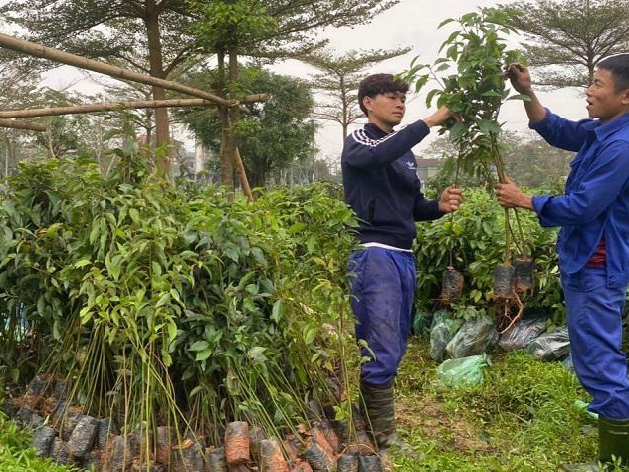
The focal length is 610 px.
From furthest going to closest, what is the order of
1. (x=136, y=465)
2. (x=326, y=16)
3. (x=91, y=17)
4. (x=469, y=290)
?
1. (x=326, y=16)
2. (x=91, y=17)
3. (x=469, y=290)
4. (x=136, y=465)

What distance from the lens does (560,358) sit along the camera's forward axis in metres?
3.72

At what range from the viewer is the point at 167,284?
2175 mm

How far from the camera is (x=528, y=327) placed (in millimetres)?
4031

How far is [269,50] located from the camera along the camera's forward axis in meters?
17.5

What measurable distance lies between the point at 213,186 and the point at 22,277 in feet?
3.12

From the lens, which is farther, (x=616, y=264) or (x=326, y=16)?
(x=326, y=16)

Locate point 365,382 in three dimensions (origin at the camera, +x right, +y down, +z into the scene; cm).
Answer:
(22, 64, 268)

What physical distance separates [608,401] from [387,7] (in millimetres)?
18534

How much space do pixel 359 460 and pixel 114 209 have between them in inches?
54.9

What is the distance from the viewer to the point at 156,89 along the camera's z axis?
13.3m

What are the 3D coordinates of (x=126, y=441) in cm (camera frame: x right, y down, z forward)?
(-67, 73, 222)

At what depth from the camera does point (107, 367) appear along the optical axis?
2.51m

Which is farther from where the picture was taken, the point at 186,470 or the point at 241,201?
the point at 241,201

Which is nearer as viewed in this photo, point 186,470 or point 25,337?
point 186,470

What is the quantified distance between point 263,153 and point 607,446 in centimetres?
2033

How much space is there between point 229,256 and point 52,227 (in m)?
0.73

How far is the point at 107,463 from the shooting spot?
89.0 inches

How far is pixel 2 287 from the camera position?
101 inches

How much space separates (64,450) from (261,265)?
1009mm

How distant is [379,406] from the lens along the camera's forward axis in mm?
2686

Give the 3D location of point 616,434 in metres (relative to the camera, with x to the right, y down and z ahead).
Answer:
(1.21, 0.79, 2.40)

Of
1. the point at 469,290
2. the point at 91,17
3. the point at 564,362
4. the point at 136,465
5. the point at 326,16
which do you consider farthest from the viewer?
the point at 326,16
